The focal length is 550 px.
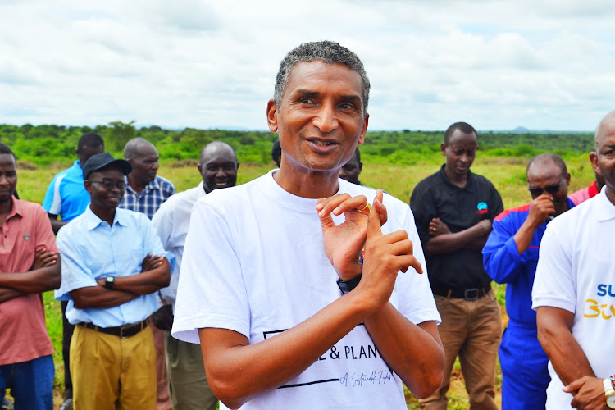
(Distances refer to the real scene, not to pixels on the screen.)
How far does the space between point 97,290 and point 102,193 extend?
0.77 metres

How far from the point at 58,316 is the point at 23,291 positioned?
408 centimetres

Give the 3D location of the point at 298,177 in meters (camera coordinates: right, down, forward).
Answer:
(-0.03, -0.09, 1.72)

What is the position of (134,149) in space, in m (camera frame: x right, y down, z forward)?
(-1.81, -0.58, 5.75)

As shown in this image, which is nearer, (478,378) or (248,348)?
(248,348)

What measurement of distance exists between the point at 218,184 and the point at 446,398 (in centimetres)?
255

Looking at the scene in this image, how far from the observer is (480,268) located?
14.9 ft

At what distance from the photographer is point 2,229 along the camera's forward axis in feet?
12.1

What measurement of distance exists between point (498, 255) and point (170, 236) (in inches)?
97.3

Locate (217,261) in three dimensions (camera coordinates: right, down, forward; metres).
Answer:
(-0.26, 0.16, 1.58)

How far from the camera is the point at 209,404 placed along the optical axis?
13.5ft

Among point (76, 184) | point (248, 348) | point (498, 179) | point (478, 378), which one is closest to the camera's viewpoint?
point (248, 348)

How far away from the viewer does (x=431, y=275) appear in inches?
180

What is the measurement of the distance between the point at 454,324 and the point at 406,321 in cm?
310

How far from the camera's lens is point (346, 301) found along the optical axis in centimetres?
143

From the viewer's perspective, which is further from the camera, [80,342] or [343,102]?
[80,342]

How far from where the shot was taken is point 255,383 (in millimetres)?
1459

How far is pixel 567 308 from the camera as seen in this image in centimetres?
254

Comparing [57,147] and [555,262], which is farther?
[57,147]

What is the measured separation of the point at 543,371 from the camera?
11.3ft

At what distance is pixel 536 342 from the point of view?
3475 millimetres

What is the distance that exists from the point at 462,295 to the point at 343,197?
3.23 meters

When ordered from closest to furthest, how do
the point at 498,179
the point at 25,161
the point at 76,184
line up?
the point at 76,184 < the point at 498,179 < the point at 25,161
